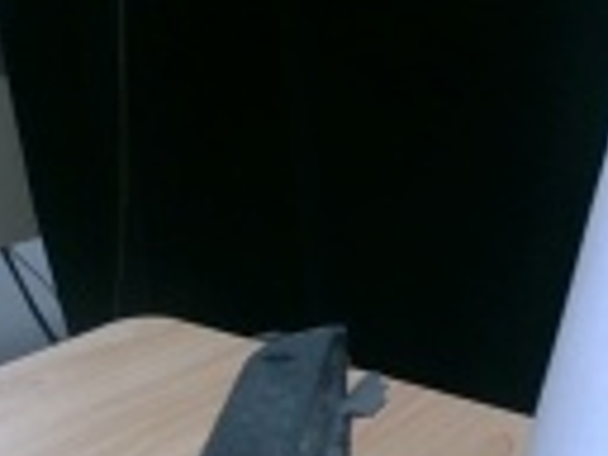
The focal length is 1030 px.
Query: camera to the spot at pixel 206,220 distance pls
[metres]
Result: about 1.47 m
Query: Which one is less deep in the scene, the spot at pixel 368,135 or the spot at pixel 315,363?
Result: the spot at pixel 315,363
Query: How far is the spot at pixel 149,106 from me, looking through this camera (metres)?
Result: about 1.39 m
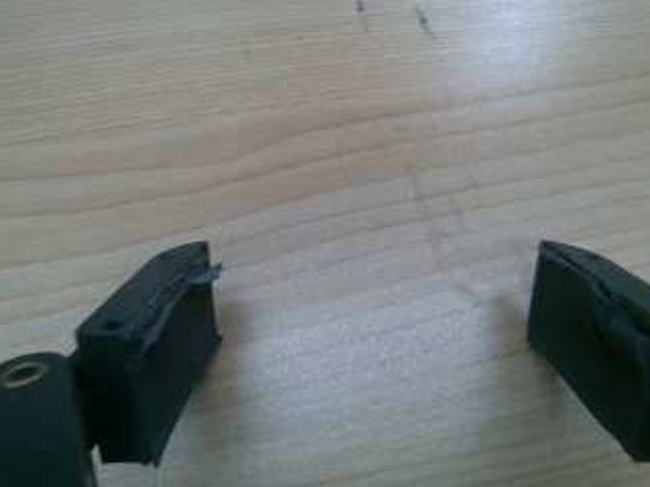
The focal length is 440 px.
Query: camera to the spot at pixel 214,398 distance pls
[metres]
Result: about 0.10 m
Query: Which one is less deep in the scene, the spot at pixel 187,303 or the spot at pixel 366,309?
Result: the spot at pixel 187,303
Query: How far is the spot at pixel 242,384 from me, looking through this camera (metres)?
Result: about 0.10 m
